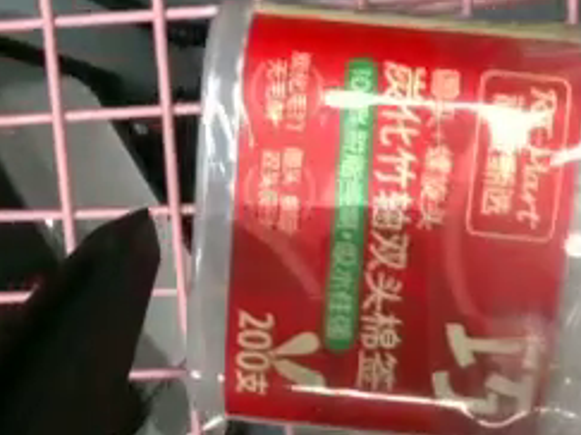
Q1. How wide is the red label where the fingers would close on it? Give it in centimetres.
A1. About 5.9 cm.

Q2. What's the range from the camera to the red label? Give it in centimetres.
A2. About 14.1 cm.

